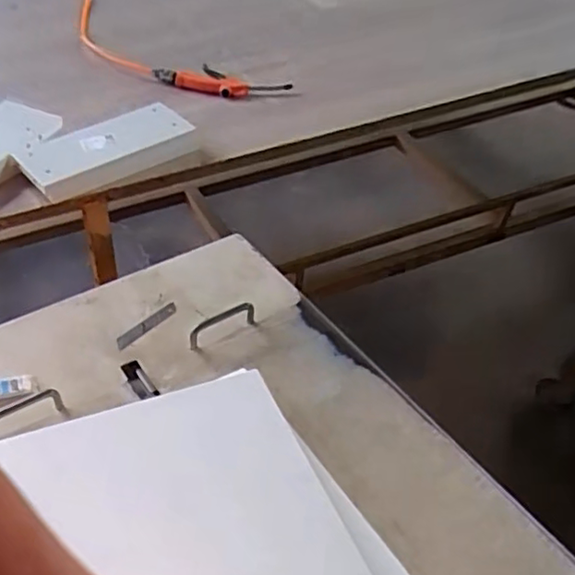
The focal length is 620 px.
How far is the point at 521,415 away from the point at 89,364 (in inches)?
49.55

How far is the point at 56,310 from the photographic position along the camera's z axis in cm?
80.9

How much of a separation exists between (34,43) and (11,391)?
3.520 ft

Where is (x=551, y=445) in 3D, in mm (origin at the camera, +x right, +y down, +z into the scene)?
(640, 400, 1589)

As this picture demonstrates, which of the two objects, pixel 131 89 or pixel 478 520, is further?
pixel 131 89

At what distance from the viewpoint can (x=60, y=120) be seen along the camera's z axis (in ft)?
3.816

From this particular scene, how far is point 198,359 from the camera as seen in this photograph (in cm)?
77.5

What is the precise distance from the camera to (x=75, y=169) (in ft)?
3.464

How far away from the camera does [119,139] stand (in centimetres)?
112.6

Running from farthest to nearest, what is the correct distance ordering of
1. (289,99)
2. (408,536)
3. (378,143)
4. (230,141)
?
(378,143)
(289,99)
(230,141)
(408,536)

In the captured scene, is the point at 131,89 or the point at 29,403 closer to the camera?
the point at 29,403

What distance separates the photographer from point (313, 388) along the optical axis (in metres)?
0.757

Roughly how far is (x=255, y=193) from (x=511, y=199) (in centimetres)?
78.6

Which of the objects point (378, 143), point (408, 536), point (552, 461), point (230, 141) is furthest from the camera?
point (378, 143)

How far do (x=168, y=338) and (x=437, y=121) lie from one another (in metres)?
1.759

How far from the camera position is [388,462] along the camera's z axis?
69.0cm

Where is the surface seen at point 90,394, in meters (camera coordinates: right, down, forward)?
(-0.237, 0.129, 0.707)

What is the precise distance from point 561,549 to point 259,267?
0.514 m

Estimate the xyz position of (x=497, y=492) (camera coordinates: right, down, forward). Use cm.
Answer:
(22.2, 22.2, 67.2)

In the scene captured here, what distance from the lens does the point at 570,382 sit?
5.268ft

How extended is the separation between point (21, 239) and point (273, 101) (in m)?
0.816

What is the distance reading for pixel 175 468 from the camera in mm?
637

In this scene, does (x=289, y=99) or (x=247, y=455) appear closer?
(x=247, y=455)
